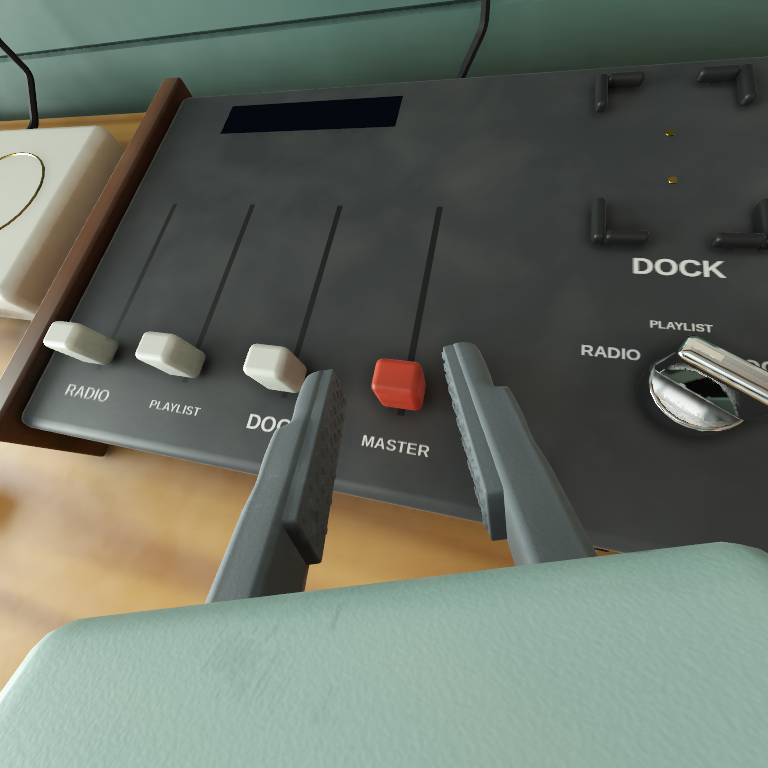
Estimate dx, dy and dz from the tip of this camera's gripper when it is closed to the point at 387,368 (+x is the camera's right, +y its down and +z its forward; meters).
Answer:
(-0.002, 0.004, -0.001)

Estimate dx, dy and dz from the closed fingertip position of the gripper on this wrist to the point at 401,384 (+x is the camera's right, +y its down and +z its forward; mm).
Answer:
(3, 10, -4)

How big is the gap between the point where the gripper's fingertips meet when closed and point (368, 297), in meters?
0.053

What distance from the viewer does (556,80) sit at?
0.655ft

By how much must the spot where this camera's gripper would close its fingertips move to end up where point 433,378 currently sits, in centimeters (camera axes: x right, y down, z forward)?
(1.9, 0.8, 2.0)

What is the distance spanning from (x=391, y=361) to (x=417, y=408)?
2.4 centimetres

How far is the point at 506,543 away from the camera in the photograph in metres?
0.182

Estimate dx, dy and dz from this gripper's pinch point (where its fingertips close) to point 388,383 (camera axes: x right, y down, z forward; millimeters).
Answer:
(-1, 10, -3)

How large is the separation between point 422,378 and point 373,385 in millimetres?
19

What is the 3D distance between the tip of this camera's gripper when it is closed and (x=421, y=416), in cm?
3.1

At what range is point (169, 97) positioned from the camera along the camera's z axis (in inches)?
10.03

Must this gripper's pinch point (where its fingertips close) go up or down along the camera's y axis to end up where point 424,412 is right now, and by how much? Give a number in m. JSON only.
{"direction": "down", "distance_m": 0.022}

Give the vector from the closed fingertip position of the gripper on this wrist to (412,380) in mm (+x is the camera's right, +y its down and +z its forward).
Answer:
(7, 9, -5)

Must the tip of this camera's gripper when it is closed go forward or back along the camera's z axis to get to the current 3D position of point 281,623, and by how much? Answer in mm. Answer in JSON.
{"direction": "back", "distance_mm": 95}

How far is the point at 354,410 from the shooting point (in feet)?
0.514

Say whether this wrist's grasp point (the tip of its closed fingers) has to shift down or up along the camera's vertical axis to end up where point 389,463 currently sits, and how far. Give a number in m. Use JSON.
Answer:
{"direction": "down", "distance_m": 0.043}

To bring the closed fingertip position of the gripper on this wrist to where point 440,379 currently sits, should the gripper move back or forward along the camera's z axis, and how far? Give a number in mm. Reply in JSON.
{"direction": "forward", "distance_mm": 20}

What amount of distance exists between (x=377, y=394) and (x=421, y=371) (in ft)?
0.062

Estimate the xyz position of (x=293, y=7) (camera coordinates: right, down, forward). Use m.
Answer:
(-0.072, -0.298, 0.283)

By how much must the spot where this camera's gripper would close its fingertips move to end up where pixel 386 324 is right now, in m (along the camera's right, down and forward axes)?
(-0.002, -0.018, 0.033)
